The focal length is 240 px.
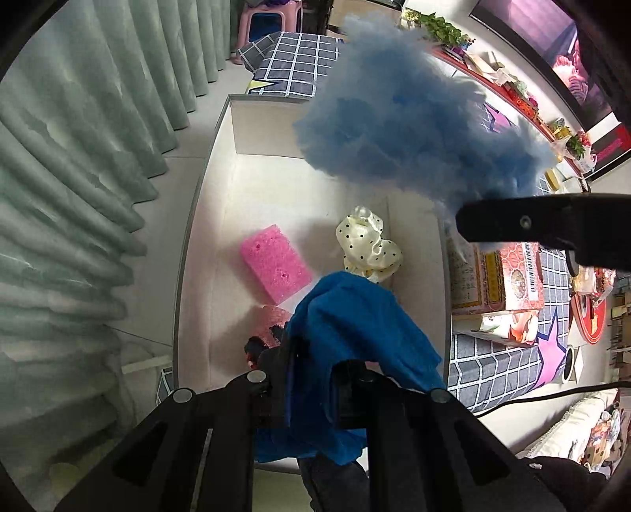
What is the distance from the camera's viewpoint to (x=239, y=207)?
255 mm

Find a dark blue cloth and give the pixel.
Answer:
(355, 315)

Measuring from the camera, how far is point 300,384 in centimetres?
9.4

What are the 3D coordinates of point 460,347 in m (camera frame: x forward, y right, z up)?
(0.267, 0.203, -0.107)

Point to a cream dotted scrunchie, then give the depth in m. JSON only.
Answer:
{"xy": [369, 246], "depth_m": 0.210}

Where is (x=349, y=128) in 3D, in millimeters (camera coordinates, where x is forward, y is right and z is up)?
(66, 12, 43)

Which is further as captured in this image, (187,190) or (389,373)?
(187,190)

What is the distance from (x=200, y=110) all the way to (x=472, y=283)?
125.5cm

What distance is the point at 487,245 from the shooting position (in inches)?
3.44

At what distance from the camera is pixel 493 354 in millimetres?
270

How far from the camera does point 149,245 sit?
29.46 inches

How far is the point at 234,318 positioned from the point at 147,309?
0.695m

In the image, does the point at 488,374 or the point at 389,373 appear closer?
the point at 389,373

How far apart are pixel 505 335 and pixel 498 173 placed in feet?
0.832

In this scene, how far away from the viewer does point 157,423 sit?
49 millimetres

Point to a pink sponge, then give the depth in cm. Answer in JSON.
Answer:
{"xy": [274, 264], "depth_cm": 22.8}

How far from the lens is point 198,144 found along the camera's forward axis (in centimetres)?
85.9

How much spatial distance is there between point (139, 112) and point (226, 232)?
2.443ft

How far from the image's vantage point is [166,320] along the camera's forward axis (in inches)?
28.03

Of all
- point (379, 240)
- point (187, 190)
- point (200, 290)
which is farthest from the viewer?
point (187, 190)
